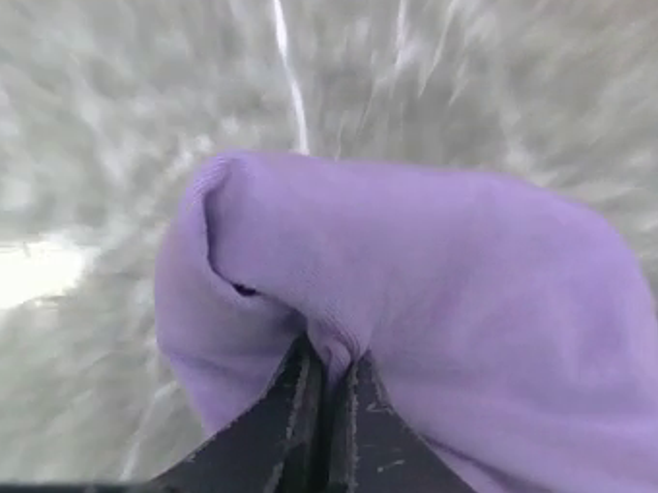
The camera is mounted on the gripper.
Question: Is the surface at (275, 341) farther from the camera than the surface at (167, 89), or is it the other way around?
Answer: It would be the surface at (167, 89).

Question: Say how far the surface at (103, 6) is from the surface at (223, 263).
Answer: They're about 0.25 m apart.

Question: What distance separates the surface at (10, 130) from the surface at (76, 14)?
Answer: Close to 0.06 m.

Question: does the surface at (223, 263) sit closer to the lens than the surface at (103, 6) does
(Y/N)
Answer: Y

